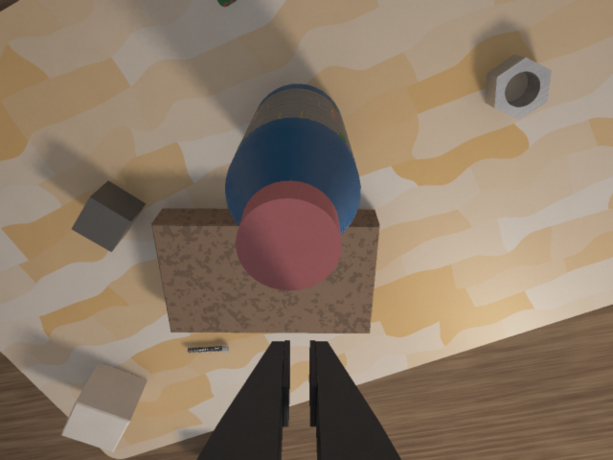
**Question:** Could you say whether the block at column 108, row 216 or the bolt is closer to the end effector tips?
**Answer:** block

**Question:** Is the cube at column 104, row 407 left or right of the gripper, and by how much (inches)?
**Answer:** left by 5.1

**Question:** Gripper needs to face the nut. What's the shift across and up/down (inches)?
**Answer:** right by 4.6; up by 2.5

**Question:** Compute the left/right, up/down and forward/back components of the move to the bottle, in the hand frame. Use inches.
**Answer:** left by 0.1; up by 2.1; forward by 0.3

**Question:** Find: distance between gripper tips and the box at column 245, row 304. Use inches.
**Answer:** 5.1

**Question:** how far should the hand go to the side and up or down to be in front of the surface at column 93, row 408
Use inches.
**Answer:** left by 5.4; down by 5.2

